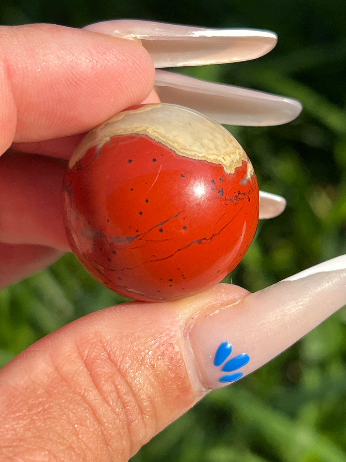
Query: Tell me if the red jasper sphere is wider than 1.1 centimeters.
Result: yep
Query: Give me the range from the camera to the red jasper sphere. Measure in centimetres. No need to be exact.
Result: 9 centimeters
